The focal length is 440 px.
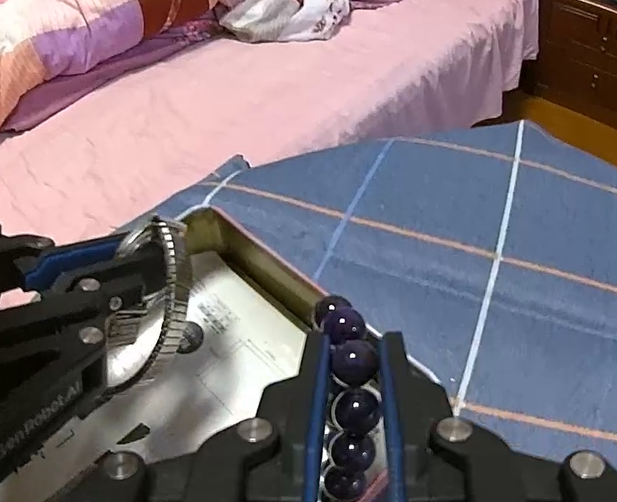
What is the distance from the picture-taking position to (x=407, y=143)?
29.7cm

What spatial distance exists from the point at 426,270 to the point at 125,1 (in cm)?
78.9

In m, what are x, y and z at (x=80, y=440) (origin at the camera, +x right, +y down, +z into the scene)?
(-0.111, 0.091, 0.176)

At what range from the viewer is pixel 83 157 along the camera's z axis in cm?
60.4

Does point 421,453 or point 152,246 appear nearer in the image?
point 421,453

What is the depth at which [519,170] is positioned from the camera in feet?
0.878

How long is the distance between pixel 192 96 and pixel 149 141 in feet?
0.430

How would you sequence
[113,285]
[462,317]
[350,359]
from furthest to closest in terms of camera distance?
[462,317] → [113,285] → [350,359]

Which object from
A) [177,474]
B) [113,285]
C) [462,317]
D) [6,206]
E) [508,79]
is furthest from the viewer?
[508,79]

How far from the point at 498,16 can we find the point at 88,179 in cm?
104.2

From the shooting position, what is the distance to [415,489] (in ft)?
0.203

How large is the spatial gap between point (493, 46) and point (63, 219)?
1.025 meters

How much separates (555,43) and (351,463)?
1.611 m

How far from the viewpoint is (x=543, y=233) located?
0.767ft

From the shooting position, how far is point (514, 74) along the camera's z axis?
1.134 m

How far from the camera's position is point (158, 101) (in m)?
0.696

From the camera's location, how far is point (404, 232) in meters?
0.246

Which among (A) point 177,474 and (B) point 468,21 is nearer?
(A) point 177,474

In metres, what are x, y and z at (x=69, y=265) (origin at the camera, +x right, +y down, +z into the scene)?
(-0.088, 0.006, 0.144)

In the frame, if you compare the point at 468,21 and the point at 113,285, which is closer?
the point at 113,285

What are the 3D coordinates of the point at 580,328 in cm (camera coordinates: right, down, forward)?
(14.0, 4.2, 19.4)

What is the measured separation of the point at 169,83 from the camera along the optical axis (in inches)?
28.98

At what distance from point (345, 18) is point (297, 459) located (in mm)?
1016
